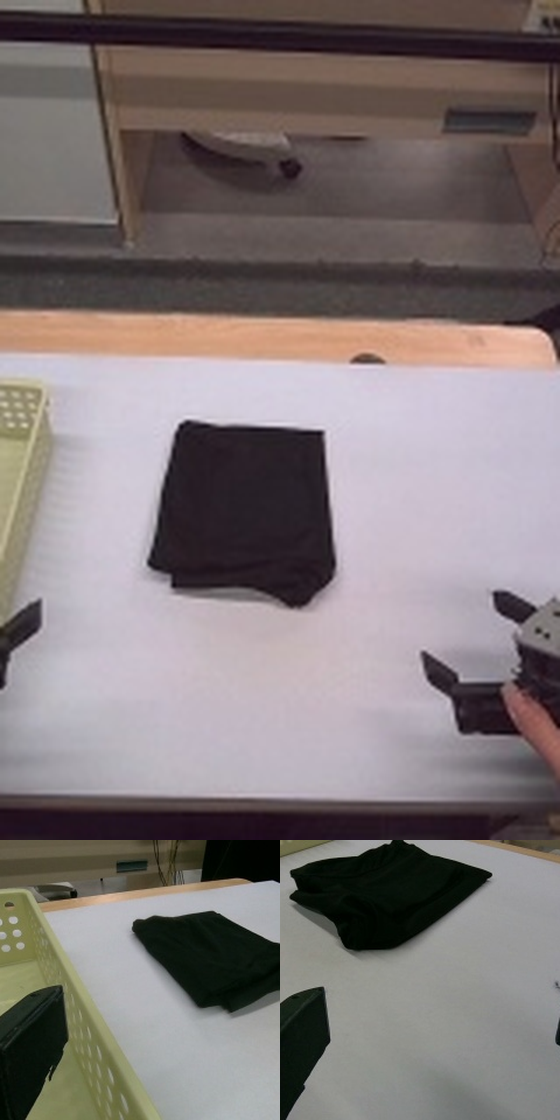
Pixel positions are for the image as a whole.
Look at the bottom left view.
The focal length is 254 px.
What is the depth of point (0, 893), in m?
0.254
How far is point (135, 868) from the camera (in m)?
1.514
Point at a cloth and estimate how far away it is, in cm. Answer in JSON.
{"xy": [222, 957], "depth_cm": 32.6}
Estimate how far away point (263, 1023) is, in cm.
25.3
